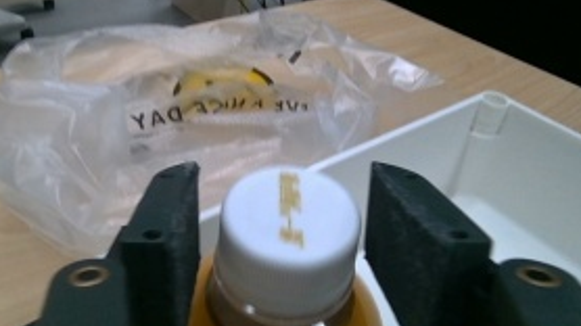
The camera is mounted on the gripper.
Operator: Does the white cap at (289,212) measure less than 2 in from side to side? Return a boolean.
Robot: True
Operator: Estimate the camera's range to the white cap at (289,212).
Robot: Depth: 0.081 m.
